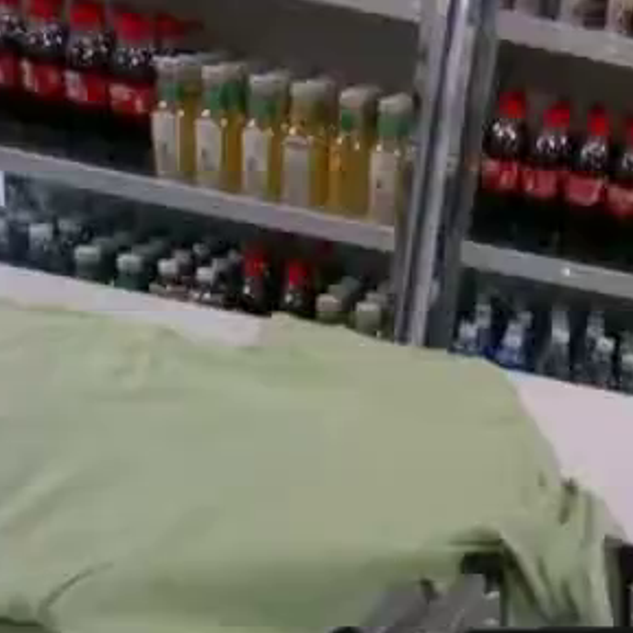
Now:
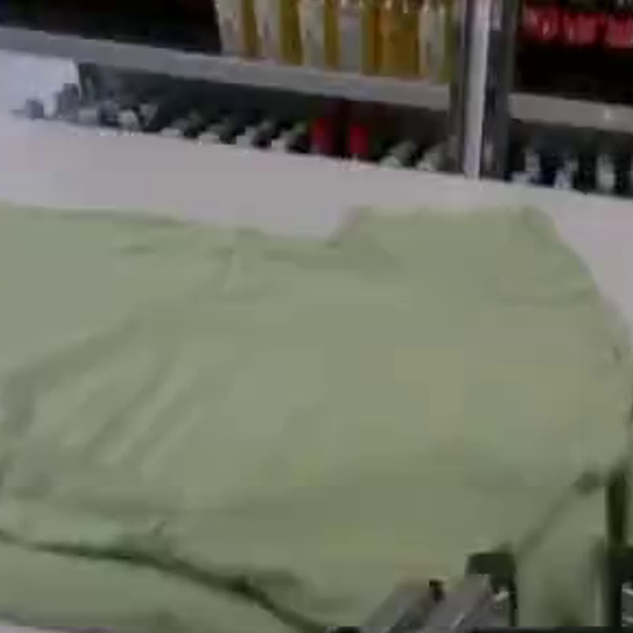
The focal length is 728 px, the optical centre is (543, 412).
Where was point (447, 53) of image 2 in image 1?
[399, 193]
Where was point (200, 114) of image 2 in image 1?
[127, 234]
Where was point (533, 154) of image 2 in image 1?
[485, 302]
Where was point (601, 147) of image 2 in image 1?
[555, 302]
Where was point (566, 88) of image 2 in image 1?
[522, 240]
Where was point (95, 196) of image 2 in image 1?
out of view
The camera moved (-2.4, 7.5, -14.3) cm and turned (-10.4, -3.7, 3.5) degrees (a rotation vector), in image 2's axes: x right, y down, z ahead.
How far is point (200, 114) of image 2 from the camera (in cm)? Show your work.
In image 1: (127, 234)
Lens distortion: small
With the camera's turn undone = (127, 234) rotated by (10.4, 3.7, -3.5) degrees = (151, 121)
Disparity in x = 151 - 200 = -49 px
Pixels from centre = 151 - 543 = -392 px
Depth = (focal length * move right - pixels from centre * move ahead) / disparity = (728 * (-2.4) - (-392) * (-14.3)) / (-49) = (-1747.2 - 5605.6) / (-49) = -7352.8 / (-49) = 150.1 cm
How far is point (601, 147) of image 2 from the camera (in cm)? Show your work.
In image 1: (555, 302)
Lens distortion: small
With the camera's turn undone = (555, 302) rotated by (10.4, 3.7, -3.5) degrees = (593, 159)
Disparity in y = 159 - 147 = 12 px
Pixels from centre = 159 - 412 = -253 px
Depth = (focal length * move down - pixels from centre * move ahead) / disparity = (728 * 7.5 - (-253) * (-14.3)) / 12 = (5460 - 3617.9) / 12 = 1842.1 / 12 = 153.5 cm
